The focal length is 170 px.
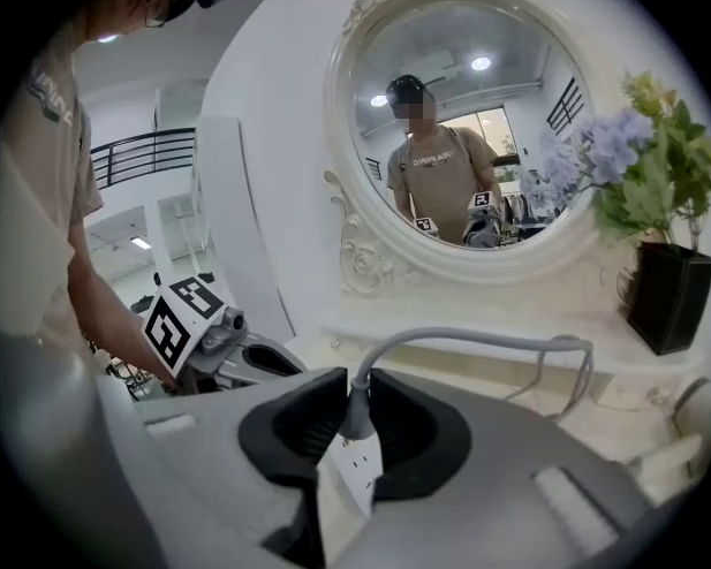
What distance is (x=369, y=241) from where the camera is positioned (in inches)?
14.93

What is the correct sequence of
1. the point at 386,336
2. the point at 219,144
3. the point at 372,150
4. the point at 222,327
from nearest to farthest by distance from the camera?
the point at 222,327 → the point at 386,336 → the point at 372,150 → the point at 219,144

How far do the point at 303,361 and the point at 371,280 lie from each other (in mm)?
262

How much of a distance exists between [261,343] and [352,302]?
0.274 m

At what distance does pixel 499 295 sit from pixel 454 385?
16.9cm

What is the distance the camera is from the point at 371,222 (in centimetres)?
35.0

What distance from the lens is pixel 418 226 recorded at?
31.5 centimetres

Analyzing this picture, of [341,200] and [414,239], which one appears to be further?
[341,200]

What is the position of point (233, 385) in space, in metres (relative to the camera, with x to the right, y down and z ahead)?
(-0.122, 0.101, 0.140)

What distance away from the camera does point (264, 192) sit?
2.418 feet

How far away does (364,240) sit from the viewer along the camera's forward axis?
15.22 inches

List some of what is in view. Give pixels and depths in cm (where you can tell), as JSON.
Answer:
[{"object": "round ornate mirror", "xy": [473, 127]}, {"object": "grey cord", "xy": [473, 336]}, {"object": "grey plug", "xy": [355, 409], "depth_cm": 9.9}]

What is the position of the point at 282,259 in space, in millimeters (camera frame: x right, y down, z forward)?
(-357, -122, 821)

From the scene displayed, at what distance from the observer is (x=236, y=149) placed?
0.745 meters

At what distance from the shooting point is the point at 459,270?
0.273 metres

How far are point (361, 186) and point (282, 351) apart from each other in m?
0.333

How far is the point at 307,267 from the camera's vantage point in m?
0.685
